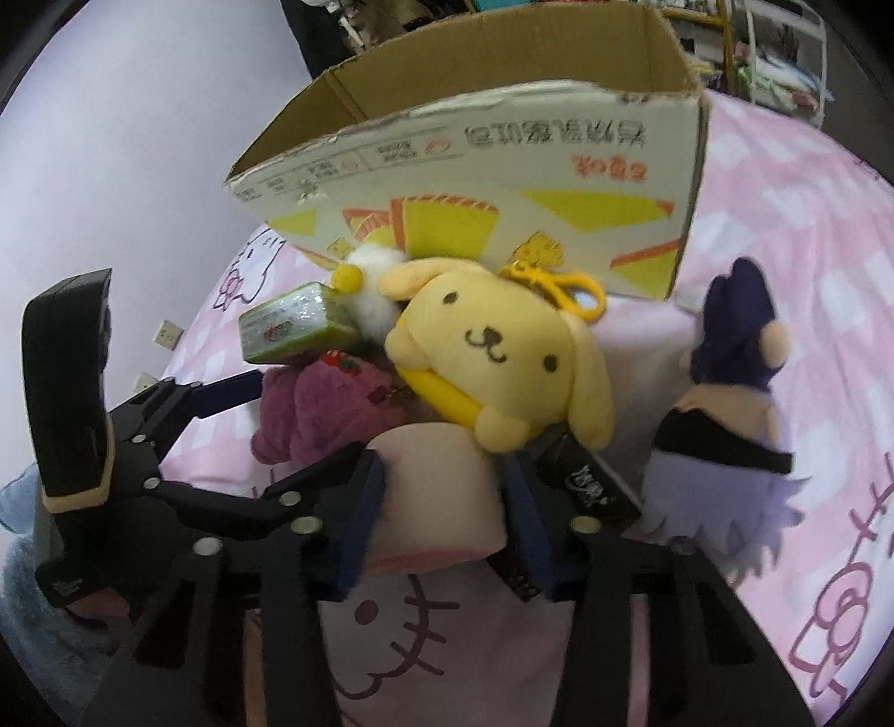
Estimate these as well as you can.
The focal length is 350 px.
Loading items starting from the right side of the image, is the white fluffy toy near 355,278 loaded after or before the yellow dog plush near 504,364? after
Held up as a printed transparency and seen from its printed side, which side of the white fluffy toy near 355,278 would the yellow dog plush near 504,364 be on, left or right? right
